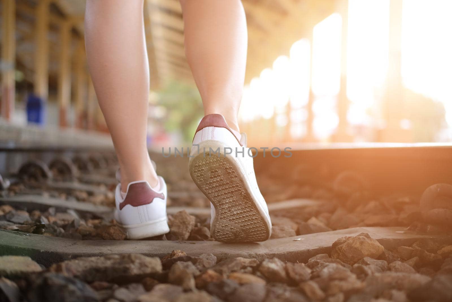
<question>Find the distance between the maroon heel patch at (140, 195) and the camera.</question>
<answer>The maroon heel patch at (140, 195) sits about 72.2 centimetres away.</answer>
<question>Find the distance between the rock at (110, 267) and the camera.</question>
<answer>The rock at (110, 267) sits about 64.1 centimetres away.</answer>
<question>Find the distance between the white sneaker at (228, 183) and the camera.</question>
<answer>The white sneaker at (228, 183) sits about 68.5 centimetres away.</answer>
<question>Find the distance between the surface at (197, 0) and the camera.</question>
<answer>The surface at (197, 0) sits about 71.7 centimetres away.</answer>
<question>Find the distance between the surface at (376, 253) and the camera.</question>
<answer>The surface at (376, 253) sits about 67.5 centimetres away.</answer>
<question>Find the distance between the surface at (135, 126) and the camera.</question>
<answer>The surface at (135, 126) sits about 71.6 centimetres away.</answer>
